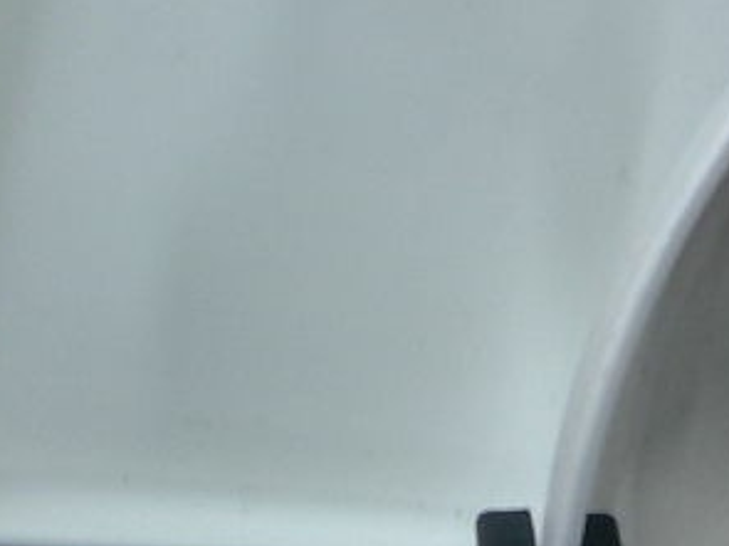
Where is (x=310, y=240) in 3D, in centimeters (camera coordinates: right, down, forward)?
(-1.1, -0.7, 24.5)

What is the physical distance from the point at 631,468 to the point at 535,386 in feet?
0.350

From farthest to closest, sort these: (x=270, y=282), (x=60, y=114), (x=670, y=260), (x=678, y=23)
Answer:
(x=678, y=23), (x=270, y=282), (x=60, y=114), (x=670, y=260)

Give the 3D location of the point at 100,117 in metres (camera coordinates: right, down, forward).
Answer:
(-0.051, -0.030, 0.225)

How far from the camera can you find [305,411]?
0.251m

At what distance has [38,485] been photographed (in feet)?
0.764

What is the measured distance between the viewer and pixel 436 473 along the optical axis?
0.265 metres

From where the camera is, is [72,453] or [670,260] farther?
[72,453]

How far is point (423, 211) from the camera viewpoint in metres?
0.253

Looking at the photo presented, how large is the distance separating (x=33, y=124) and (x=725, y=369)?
13.5cm

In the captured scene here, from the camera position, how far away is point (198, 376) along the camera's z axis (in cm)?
24.1

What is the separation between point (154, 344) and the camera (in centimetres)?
23.7

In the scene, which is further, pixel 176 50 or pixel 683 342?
pixel 176 50

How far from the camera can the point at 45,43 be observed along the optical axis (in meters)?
0.219

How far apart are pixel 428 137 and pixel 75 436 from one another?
0.095m

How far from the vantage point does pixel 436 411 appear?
0.262 meters

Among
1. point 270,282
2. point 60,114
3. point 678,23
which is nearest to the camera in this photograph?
point 60,114

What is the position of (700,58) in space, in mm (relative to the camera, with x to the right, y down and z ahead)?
(82, -52, 271)

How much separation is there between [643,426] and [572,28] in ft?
0.403

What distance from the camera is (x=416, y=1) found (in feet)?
0.798

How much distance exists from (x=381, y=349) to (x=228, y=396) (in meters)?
0.035

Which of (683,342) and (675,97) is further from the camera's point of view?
(675,97)

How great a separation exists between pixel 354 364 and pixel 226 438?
3.1cm
